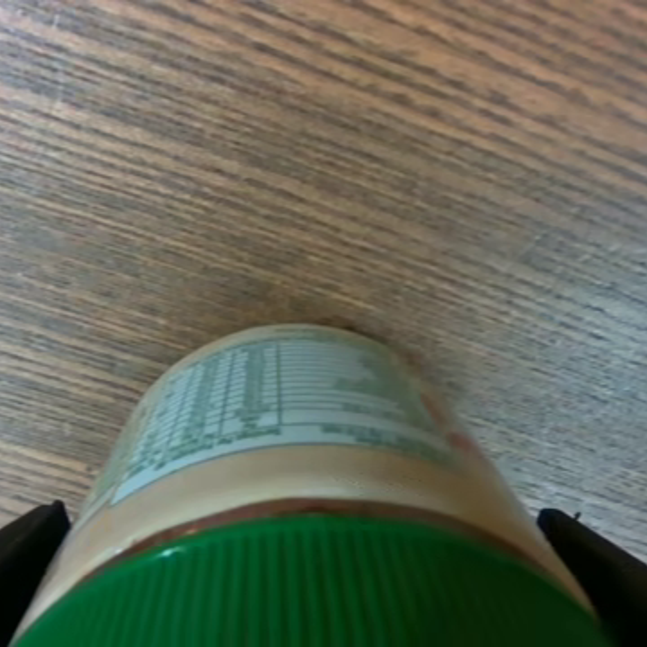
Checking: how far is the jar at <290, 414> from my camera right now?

3.0 in.

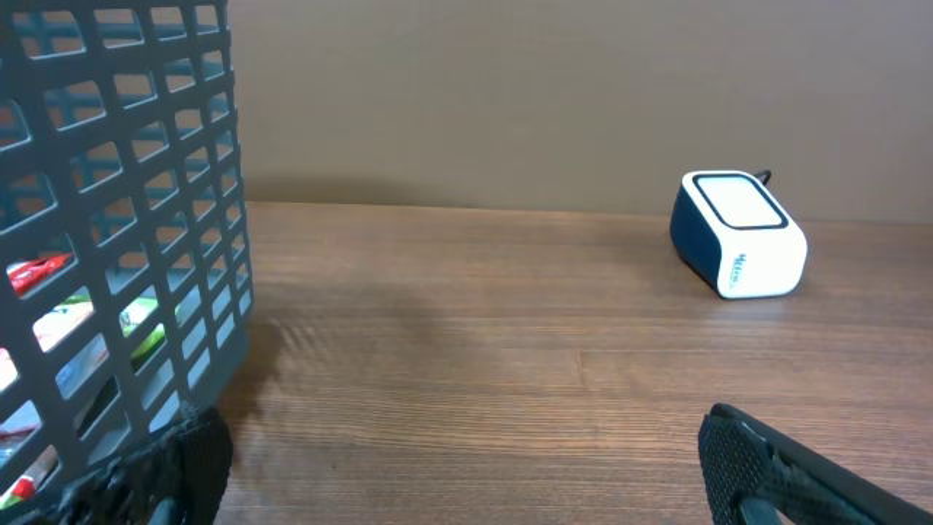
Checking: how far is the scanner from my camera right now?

17.2 in.

